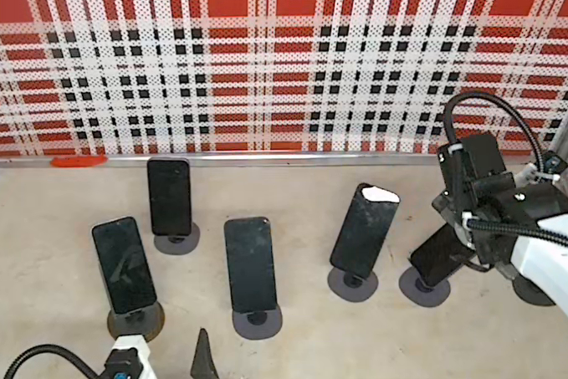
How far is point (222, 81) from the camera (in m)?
1.15
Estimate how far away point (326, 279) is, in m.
1.06
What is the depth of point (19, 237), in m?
1.12
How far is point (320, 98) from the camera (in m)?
1.19
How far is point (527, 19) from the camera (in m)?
1.03
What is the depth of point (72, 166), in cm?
125.2
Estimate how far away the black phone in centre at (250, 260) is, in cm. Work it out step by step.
True span: about 13.7 cm
Opposite edges: (245, 216), (254, 305)
Apparent span = sqrt((254 - 245)^2 + (305 - 216)^2) = 89 px
Focal length: about 610 px
Depth = focal length * true span / apparent span = 610 * 13.7 / 89 = 93.9 cm
